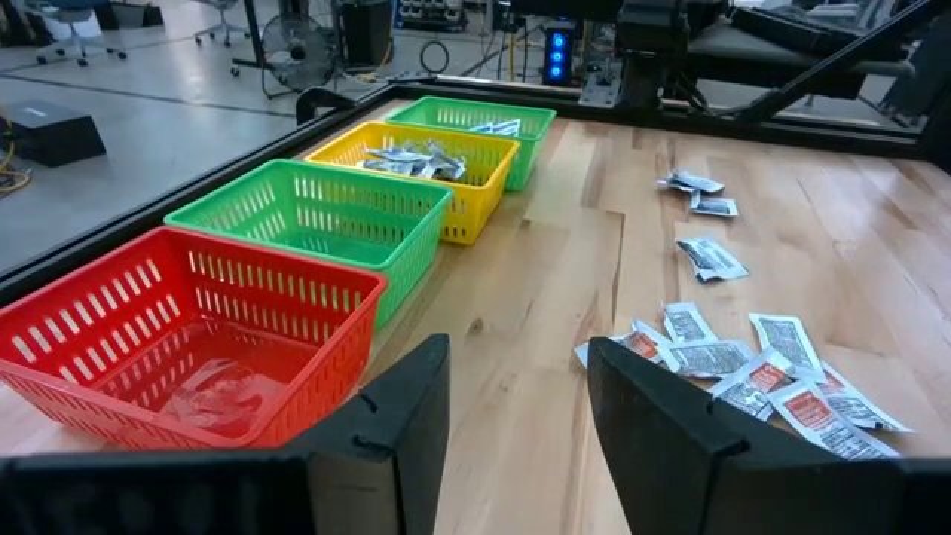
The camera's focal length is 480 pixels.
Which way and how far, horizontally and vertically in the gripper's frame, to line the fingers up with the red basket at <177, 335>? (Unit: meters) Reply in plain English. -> The alignment correction needed for the red basket at <177, 335> in gripper coordinates is 0.202 m left and 0.084 m down.
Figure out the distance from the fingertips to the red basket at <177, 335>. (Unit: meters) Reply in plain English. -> The Euclidean distance from the gripper fingertips to the red basket at <177, 335> is 0.279 m.
